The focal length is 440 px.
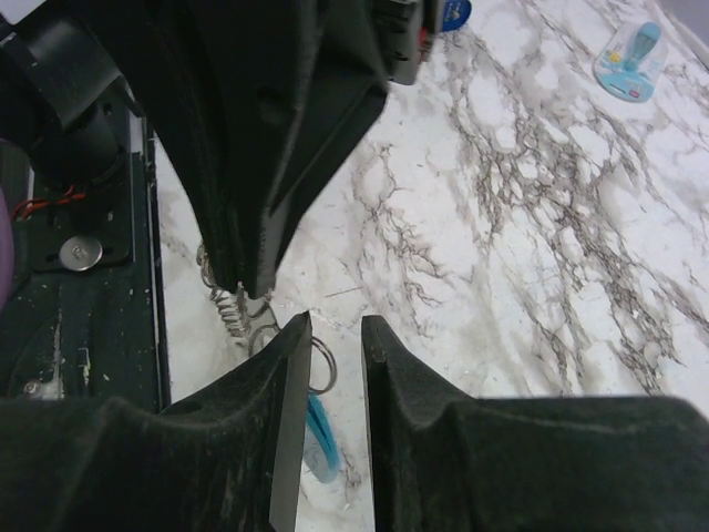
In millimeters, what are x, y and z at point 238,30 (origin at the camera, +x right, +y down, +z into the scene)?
(-19, -38, 69)

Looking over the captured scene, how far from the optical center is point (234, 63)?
75 mm

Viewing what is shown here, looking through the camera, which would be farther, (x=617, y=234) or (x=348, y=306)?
(x=617, y=234)

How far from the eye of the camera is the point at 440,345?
0.35 metres

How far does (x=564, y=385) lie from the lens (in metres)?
0.35

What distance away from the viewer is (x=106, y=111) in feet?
1.28

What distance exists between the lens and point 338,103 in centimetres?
11.7

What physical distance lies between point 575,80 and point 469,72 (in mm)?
141

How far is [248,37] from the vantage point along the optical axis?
0.227 feet

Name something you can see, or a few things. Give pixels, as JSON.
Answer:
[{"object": "small ring", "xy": [322, 361]}]

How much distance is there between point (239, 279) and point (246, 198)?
0.123 feet

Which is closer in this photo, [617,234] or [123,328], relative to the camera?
[123,328]

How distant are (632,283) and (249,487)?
0.44m

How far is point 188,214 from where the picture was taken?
1.198 feet

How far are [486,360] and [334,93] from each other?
0.29 meters

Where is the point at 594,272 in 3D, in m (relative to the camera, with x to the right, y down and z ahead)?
(0.223, 0.004, 0.407)

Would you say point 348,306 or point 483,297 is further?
point 483,297

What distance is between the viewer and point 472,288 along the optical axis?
1.239 feet
